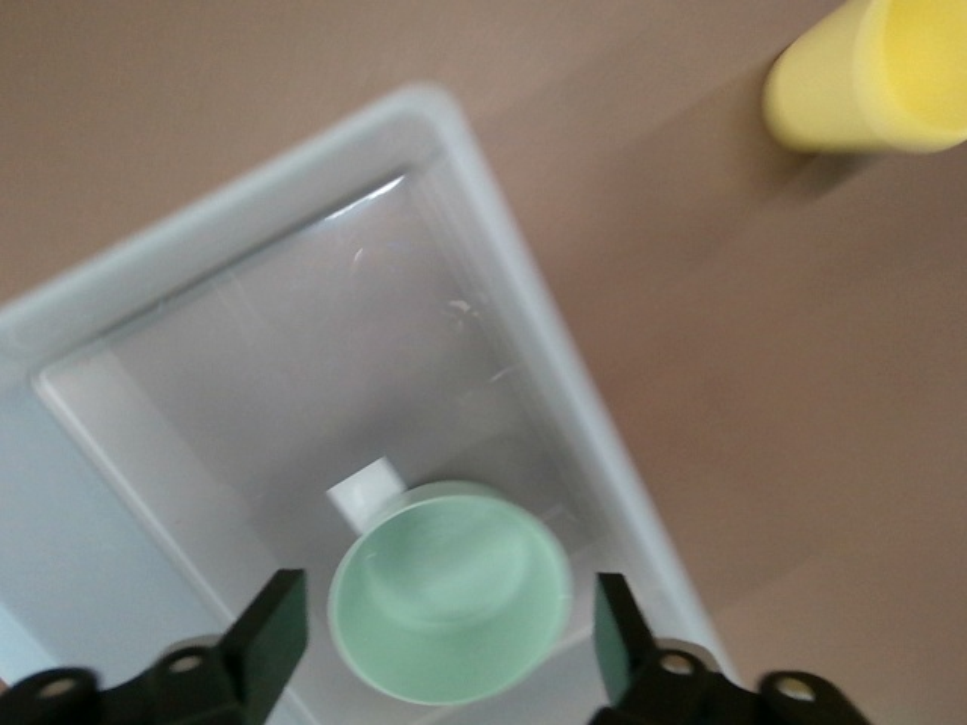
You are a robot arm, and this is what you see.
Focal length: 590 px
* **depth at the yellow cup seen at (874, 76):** 23.6 cm
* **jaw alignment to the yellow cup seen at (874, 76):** Right by 16.7 cm, up by 17.4 cm
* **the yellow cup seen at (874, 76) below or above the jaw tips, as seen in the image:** Above
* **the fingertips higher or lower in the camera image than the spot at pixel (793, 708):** Higher
